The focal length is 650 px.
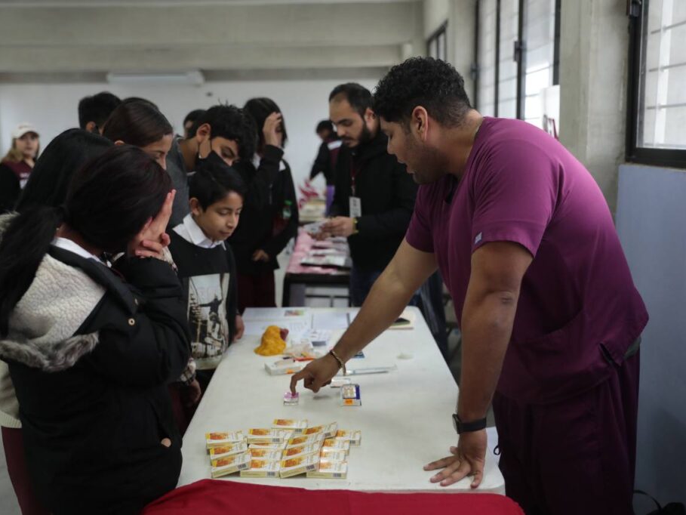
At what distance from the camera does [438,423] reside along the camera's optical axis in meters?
1.55

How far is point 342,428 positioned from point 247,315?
1084 mm

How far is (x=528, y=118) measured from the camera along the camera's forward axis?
3831 mm

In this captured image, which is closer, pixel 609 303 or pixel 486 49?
pixel 609 303

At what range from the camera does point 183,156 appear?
9.70ft

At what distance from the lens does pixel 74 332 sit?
1049mm

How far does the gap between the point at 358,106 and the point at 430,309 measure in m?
1.04

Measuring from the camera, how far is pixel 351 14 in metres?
7.85

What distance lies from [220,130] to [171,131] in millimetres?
599

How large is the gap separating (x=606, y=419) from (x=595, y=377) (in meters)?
0.12

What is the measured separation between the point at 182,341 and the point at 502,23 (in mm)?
3955

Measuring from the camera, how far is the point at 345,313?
2564 millimetres

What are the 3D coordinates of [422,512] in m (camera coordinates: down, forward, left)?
(0.46, 1.18, -0.14)

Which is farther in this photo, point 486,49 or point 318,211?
point 318,211

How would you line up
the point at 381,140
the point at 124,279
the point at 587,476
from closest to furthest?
the point at 124,279, the point at 587,476, the point at 381,140

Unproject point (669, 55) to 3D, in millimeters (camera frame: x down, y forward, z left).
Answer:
(-656, 2117, -1062)

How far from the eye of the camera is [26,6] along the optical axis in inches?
297

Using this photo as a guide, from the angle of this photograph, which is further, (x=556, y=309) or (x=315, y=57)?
(x=315, y=57)

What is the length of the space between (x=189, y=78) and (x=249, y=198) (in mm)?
9068

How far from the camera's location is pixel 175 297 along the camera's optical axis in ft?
4.14

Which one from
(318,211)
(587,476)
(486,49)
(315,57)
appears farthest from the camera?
(315,57)

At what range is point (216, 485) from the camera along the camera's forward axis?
1.27m

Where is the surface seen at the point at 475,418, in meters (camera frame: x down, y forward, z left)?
(0.32, 1.30, -0.26)
